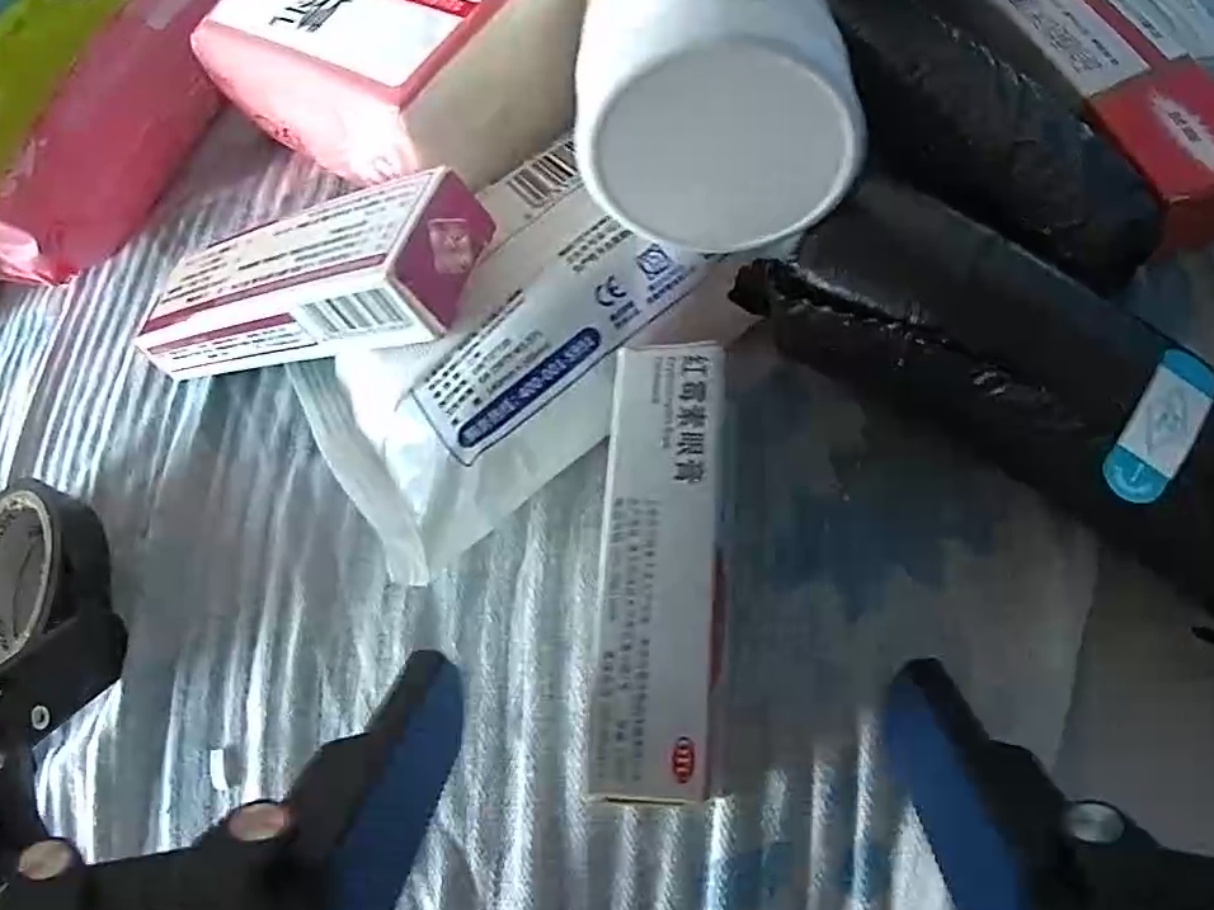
1. If the white box at (658, 538) stays put, which way does the black tape roll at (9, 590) go to reach it, right or left?
Right.
2. is the white box at (658, 538) less than 0.007 metres across
No.
